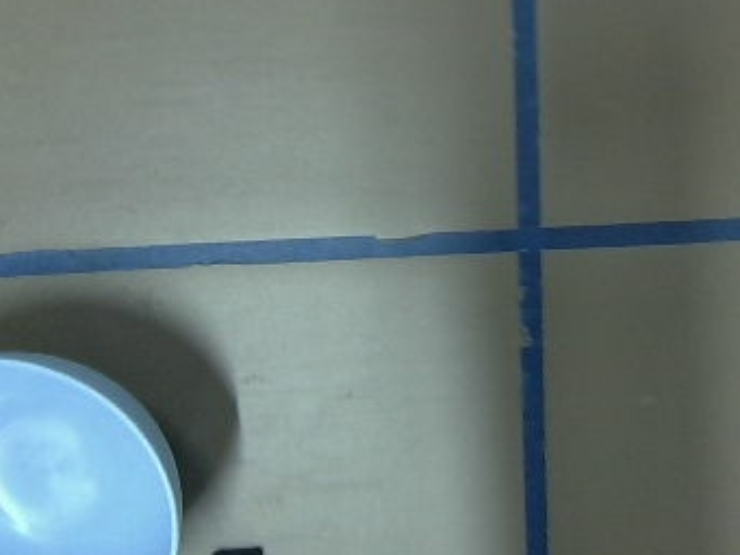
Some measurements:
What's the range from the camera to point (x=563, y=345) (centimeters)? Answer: 48.0 cm
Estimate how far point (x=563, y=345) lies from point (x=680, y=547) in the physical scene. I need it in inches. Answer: 4.8 in
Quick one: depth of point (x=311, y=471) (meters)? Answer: 0.508 m
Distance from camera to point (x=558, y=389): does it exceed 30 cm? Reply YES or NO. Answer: YES
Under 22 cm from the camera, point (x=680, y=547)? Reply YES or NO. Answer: NO
